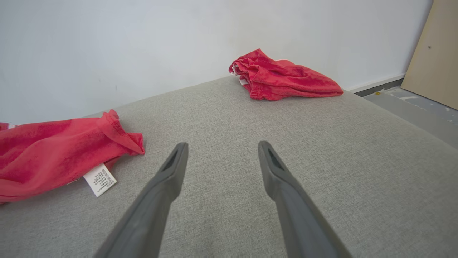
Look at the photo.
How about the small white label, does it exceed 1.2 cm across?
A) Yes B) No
A)

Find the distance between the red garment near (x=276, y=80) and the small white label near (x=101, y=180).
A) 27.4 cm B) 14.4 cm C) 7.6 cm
A)

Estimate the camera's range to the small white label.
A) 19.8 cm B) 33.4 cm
A)

